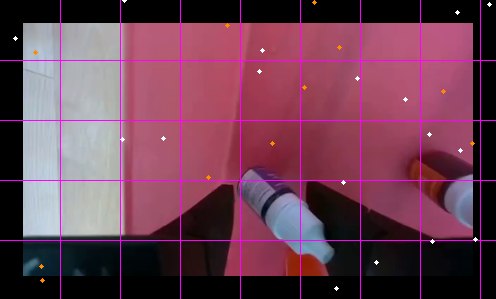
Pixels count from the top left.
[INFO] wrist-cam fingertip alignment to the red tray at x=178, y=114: 4.2 centimeters to the left; 3.5 centimeters up
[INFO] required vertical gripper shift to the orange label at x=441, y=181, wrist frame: 1.5 centimeters up
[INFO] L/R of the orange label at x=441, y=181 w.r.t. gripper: Right
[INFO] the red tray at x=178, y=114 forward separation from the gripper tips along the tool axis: 0.6 centimeters
